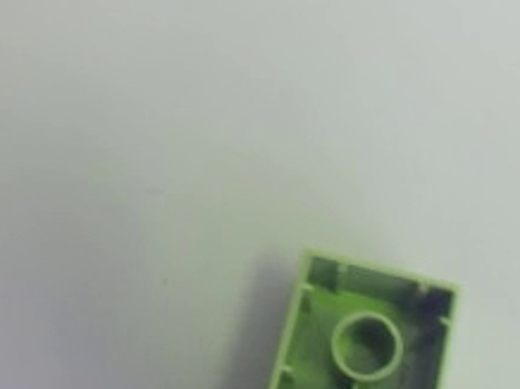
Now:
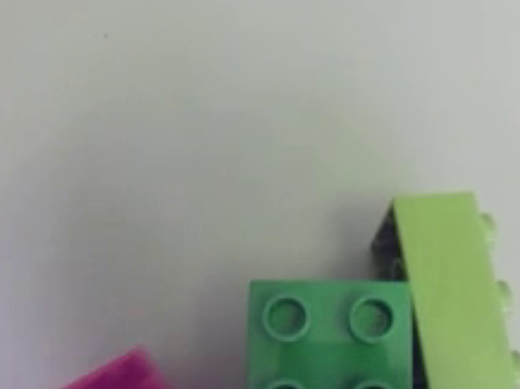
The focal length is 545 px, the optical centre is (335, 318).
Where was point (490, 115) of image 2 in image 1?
out of view
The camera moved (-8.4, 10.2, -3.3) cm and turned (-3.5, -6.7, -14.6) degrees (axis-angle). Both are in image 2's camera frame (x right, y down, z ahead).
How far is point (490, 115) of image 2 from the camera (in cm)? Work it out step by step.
Same point in image 1: out of view, so can't triangulate
Depth by eye ≈ 14.9 cm
